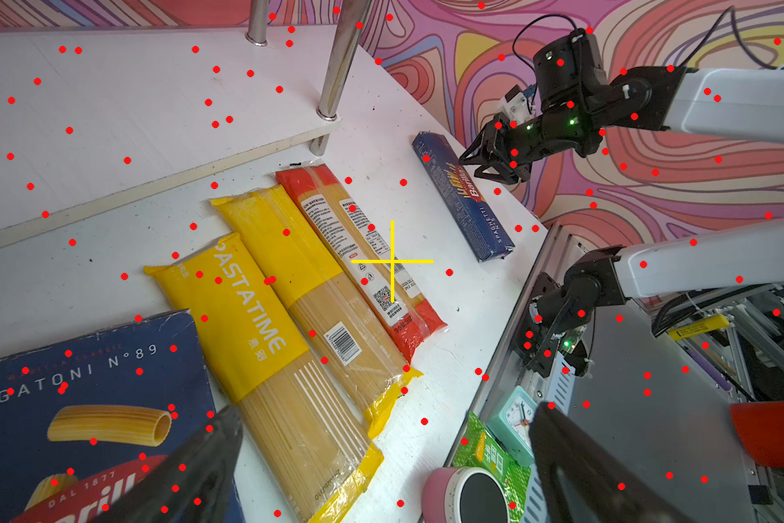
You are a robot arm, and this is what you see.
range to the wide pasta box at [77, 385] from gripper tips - 216 millimetres
